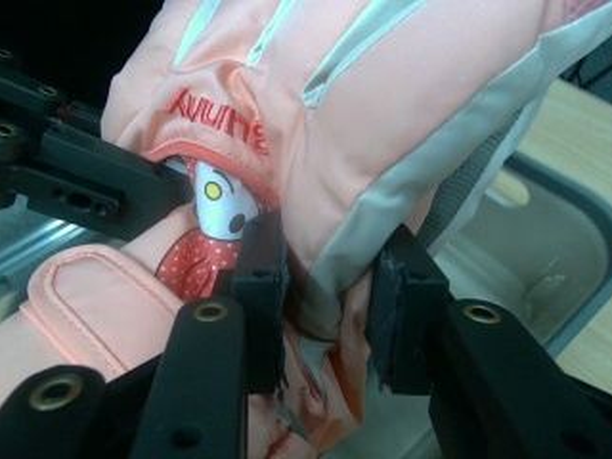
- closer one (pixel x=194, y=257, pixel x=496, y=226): pixel x=194, y=257
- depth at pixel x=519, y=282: 28 cm
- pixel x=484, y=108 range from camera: 7 cm
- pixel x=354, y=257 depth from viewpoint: 9 cm
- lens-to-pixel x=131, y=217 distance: 10 cm
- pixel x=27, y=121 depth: 12 cm
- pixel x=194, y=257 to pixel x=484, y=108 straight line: 7 cm
